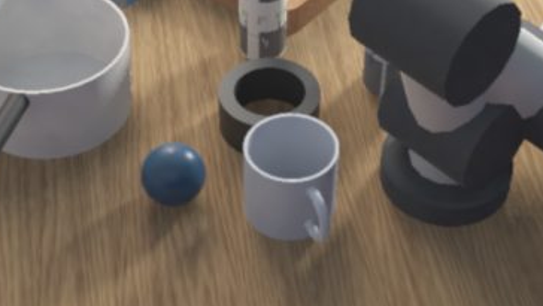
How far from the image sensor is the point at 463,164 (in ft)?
3.630

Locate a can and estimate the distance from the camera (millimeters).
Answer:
(263, 2), 1284 millimeters

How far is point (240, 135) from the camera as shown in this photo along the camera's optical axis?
123.3 cm

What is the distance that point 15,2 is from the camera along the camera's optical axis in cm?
129.1

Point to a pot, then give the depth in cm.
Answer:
(41, 58), 134.6 cm

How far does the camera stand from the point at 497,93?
1077mm

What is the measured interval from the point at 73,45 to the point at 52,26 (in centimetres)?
3.4

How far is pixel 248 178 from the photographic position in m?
1.144

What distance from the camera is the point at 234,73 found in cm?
126.8

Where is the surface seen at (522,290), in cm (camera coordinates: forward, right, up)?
(112.8, 24.3, -13.3)

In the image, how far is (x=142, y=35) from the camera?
1.383 meters

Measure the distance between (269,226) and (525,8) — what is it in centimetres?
48.4

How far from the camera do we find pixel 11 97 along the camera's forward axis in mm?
1168

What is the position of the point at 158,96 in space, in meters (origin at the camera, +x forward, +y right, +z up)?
(1.312, -0.123, 0.063)
